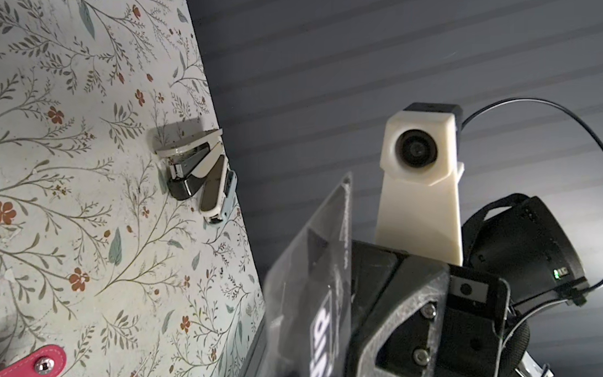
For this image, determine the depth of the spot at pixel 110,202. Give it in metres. 0.345 metres
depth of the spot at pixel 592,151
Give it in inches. 23.8 inches
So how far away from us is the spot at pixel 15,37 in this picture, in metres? 0.275 metres
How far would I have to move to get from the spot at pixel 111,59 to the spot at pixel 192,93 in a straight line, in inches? 6.9 inches
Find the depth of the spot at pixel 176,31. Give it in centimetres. 53.9 centimetres
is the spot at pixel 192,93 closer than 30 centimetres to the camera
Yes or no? no
